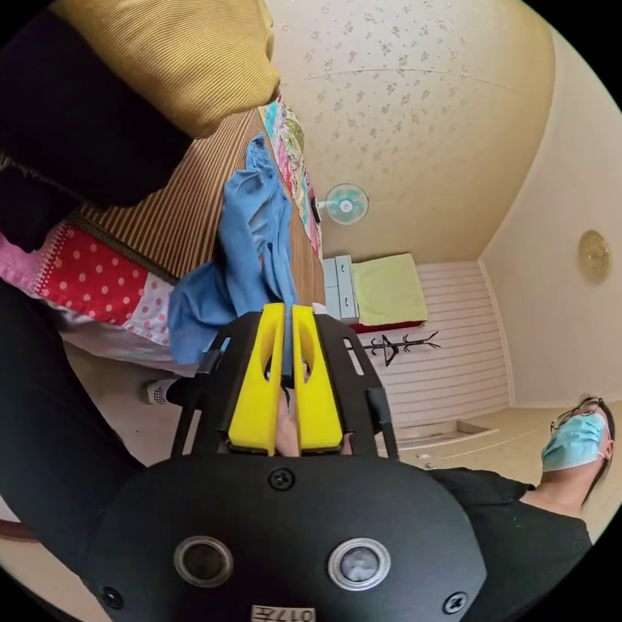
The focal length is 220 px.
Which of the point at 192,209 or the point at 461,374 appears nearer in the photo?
the point at 192,209

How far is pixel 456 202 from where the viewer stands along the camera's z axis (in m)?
2.331

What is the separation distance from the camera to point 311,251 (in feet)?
5.476

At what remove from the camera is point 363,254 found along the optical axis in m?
3.490

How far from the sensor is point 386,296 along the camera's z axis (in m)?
3.251

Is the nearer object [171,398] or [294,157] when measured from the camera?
[171,398]

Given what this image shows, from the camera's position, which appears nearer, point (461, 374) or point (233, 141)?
point (233, 141)

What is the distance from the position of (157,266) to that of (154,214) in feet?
0.298

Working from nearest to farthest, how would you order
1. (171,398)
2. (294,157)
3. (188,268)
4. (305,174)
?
(188,268), (171,398), (294,157), (305,174)

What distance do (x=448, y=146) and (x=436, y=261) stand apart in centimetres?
232.1

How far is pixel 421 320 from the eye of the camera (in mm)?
3082

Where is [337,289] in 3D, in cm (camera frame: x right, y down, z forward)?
(40.8, -32.5, 326.0)

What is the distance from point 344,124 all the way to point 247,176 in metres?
1.690

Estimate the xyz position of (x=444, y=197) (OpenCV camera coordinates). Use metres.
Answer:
(1.737, -1.442, 2.282)

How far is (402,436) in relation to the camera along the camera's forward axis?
2.878 m

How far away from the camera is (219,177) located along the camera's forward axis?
471mm

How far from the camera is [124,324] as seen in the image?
0.810 ft

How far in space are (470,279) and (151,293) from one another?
4.542 metres

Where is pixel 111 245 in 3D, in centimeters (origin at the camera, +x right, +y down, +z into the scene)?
(-26.1, -8.8, 20.2)

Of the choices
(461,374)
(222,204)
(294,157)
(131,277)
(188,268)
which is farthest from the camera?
(461,374)

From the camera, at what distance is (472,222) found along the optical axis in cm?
261.3

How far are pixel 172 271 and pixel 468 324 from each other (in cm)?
414.0

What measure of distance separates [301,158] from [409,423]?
12.236ft
